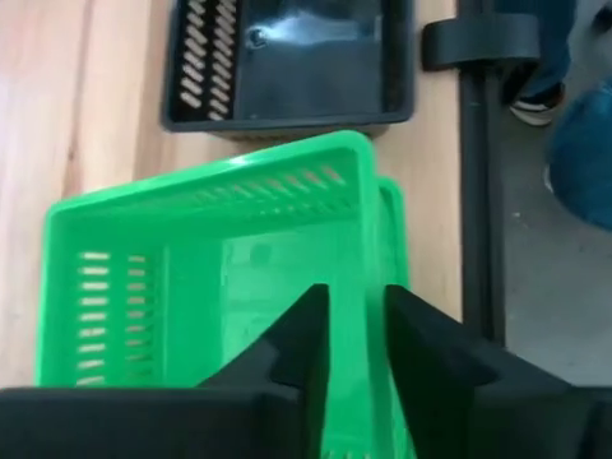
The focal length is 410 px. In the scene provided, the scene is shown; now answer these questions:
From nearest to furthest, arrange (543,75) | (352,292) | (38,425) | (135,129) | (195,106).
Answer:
1. (38,425)
2. (352,292)
3. (195,106)
4. (135,129)
5. (543,75)

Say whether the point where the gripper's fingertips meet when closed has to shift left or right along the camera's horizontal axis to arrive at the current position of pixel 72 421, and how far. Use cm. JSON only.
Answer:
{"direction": "left", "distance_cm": 3.3}

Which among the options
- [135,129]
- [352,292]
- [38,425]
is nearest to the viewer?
[38,425]

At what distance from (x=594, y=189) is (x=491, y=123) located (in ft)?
0.882

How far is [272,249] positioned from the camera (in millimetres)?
213

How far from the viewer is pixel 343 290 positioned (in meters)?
0.191

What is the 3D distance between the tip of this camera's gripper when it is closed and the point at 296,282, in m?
0.098

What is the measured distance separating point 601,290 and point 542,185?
262 millimetres

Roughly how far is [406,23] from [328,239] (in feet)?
0.346

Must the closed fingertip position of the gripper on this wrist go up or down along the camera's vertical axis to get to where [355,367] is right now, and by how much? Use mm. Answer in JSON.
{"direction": "down", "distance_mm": 40}

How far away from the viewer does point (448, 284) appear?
21.0cm

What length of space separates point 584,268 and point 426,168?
88.4cm

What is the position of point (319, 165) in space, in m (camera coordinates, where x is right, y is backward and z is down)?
(0.004, -0.132, -0.020)

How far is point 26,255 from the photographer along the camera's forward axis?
0.260 metres

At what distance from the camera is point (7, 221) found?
0.873 feet

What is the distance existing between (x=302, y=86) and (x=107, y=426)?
227mm

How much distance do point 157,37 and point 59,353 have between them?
0.196 m

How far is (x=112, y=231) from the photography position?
20.4cm

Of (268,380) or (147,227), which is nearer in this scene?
(268,380)

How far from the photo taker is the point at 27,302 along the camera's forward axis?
0.255 m

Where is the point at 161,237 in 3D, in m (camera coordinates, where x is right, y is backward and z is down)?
(-0.076, -0.220, 0.004)

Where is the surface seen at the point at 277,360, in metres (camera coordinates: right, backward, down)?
(-0.005, -0.066, 0.021)

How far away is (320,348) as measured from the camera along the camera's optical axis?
82mm

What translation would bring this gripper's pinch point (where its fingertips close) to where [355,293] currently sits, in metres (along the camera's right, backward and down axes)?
(0.010, -0.078, 0.009)

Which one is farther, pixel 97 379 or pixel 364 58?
pixel 364 58

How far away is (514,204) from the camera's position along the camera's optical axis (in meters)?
0.951

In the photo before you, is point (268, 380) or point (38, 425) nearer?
point (38, 425)
